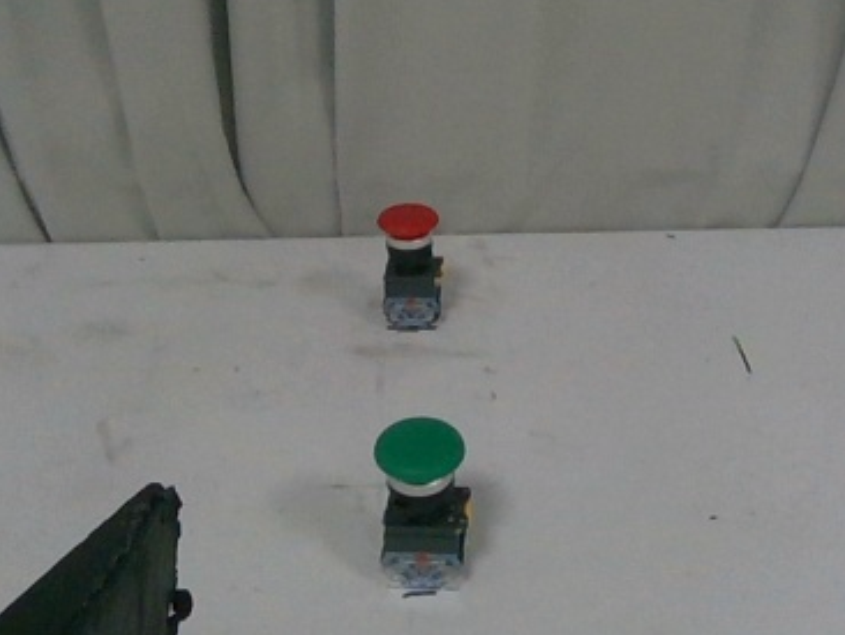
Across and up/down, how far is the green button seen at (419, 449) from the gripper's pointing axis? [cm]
Move the gripper 1.8 cm left and 18.4 cm down.
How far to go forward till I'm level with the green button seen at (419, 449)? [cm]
22.3 cm ahead.
